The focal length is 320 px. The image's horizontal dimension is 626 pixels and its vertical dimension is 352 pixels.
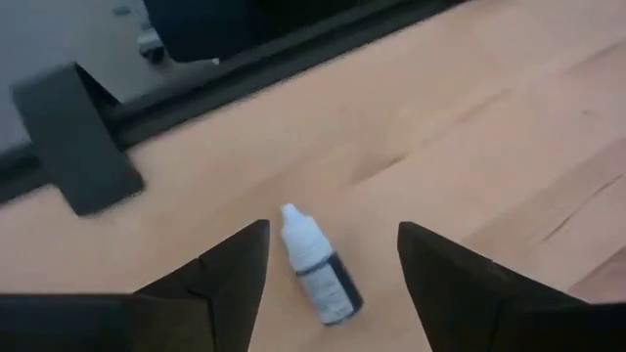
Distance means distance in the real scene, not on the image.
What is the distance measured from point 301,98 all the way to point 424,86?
0.206ft

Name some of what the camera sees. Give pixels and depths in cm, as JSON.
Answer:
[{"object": "white-tipped dropper bottle", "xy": [318, 264], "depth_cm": 12.0}]

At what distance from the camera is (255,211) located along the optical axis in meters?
0.135

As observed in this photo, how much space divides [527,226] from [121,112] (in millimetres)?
193

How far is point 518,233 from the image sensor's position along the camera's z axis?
0.152m

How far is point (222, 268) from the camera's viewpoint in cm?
7.0

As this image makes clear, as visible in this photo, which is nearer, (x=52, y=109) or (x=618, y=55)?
(x=52, y=109)

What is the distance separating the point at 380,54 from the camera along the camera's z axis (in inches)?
6.15

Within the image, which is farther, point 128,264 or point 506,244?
point 506,244

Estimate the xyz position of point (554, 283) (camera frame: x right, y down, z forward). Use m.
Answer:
(0.117, 0.051, 0.151)

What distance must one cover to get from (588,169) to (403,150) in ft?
0.339

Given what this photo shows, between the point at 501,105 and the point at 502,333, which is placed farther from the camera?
the point at 501,105

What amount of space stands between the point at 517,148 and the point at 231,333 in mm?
160

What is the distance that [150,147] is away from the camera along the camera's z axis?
132mm

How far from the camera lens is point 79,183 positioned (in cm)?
12.0

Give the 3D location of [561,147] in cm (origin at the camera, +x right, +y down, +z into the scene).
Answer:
(13.2, -1.6, 16.4)

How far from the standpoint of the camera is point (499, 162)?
157mm

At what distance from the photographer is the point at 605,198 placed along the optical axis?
16.3cm
